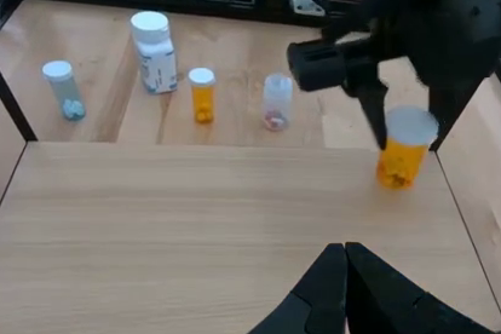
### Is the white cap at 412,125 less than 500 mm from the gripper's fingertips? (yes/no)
Yes.

